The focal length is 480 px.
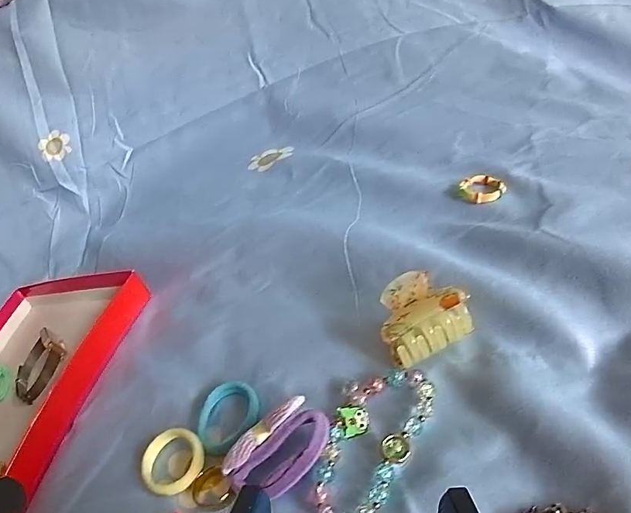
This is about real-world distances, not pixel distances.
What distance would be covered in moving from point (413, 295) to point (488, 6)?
37.3cm

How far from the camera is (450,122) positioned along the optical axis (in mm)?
374

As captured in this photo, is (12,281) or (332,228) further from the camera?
(12,281)

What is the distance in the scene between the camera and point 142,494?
0.668 feet

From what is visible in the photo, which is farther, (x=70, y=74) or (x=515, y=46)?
(x=70, y=74)

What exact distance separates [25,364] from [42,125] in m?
0.359

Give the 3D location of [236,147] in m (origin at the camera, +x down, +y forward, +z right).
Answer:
(-0.118, 0.494, -0.083)

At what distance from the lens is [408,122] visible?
1.296 feet

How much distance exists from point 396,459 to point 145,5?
1.960 feet

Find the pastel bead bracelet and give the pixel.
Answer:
(378, 456)

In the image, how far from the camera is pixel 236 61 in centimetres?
51.6

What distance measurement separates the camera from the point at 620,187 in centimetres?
24.3

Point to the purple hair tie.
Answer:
(282, 456)

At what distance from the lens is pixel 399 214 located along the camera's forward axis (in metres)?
0.291

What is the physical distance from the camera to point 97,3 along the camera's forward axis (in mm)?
528

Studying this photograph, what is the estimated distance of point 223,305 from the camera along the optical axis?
0.982 ft

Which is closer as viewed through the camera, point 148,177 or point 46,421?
point 46,421

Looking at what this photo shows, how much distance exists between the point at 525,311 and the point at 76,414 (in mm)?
286

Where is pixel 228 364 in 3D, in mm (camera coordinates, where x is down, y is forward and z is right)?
(58, 255, -49)
